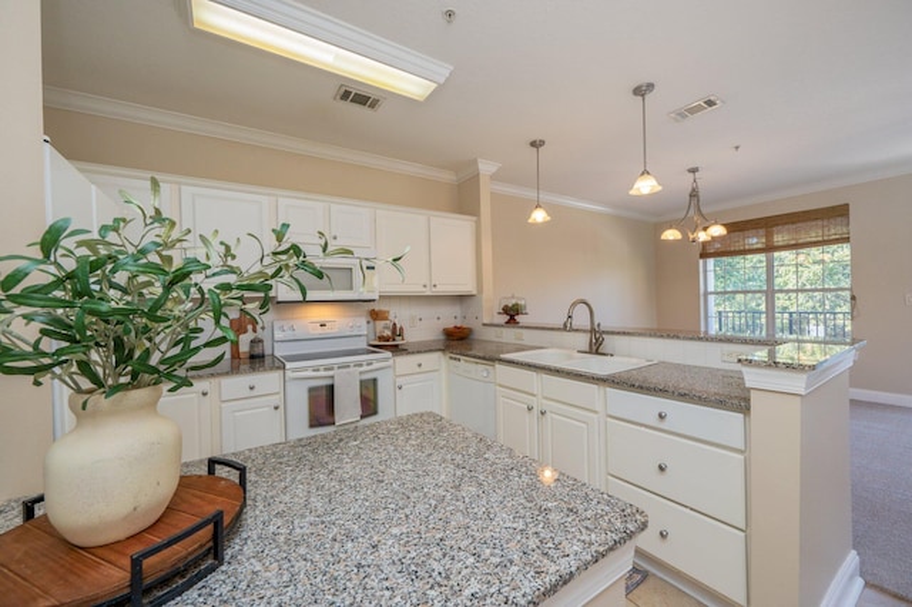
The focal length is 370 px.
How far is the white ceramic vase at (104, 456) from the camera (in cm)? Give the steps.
Edge pixels: (101, 393), (101, 546)
Physical size ≈ 22.2 cm
Size in the image = 546 - 393 = 153 px
Distance from the camera = focal length · physical size / size in the image = 370 · 22.2 / 153 = 53.7 cm
